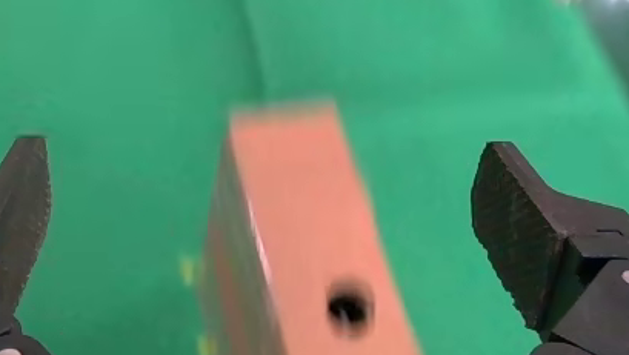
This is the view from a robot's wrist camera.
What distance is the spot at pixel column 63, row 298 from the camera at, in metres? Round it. 0.50
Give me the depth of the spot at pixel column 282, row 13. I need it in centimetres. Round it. 66
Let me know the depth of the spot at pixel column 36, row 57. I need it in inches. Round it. 24
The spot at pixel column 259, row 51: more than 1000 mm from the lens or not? No.
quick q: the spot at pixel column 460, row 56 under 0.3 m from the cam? No.
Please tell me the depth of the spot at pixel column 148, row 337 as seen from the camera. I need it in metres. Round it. 0.50
